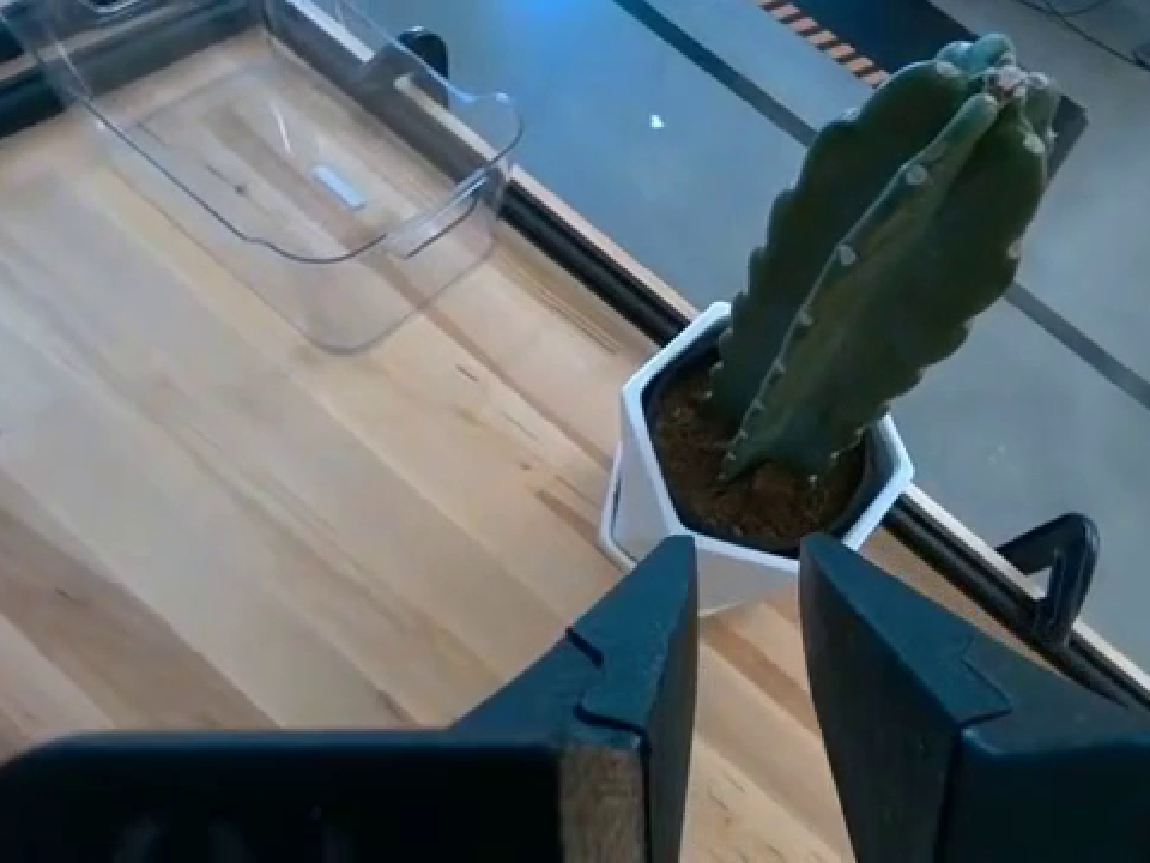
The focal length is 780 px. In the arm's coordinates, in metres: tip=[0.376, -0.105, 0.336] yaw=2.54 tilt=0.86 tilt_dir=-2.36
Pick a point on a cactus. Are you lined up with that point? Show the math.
Cactus: at (885, 264)
Where the gripper would land if it went straight down: (566, 764)
Gap right in the image ≈ 0.059 m
Gap up in the image ≈ 0.108 m
Image right, in the arm's axes = (cos(yaw), sin(yaw)) = (cos(2.54), sin(2.54)) = (-0.824, 0.566)
Image up, in the arm's axes = (-sin(yaw), cos(yaw)) = (-0.566, -0.824)
Move = gap right * image right + gap up * image up = 0.059 * (-0.824, 0.566) + 0.108 * (-0.566, -0.824) = (-0.110, -0.056) m
New position = tip + move = (0.376, -0.105) + (-0.110, -0.056) = (0.266, -0.161) m
Length of the move = sqrt((-0.110)^2 + (-0.056)^2) = 0.123 m
Lined up (within 0.02 m)? 0.123 >= 0.02, so no
